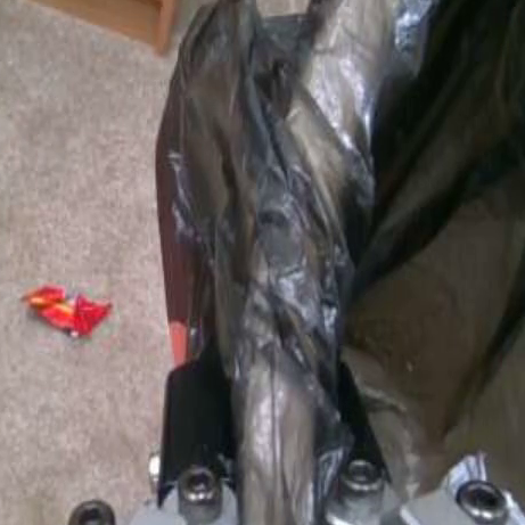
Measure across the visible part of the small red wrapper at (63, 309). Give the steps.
True size ≈ 7.0 cm
Edges: (24, 296), (100, 322)
Size in the image = √((100 - 24)² + (322 - 296)²) = 80 px
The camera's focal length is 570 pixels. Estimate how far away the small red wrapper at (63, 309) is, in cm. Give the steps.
Depth = focal length · true size / size in the image = 570 · 7.0 / 80 = 49.9 cm
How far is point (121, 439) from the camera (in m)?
0.468
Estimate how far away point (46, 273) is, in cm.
53.6
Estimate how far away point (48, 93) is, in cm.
67.5
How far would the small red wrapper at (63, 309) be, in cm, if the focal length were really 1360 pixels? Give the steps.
Depth = focal length · true size / size in the image = 1360 · 7.0 / 80 = 119.0 cm
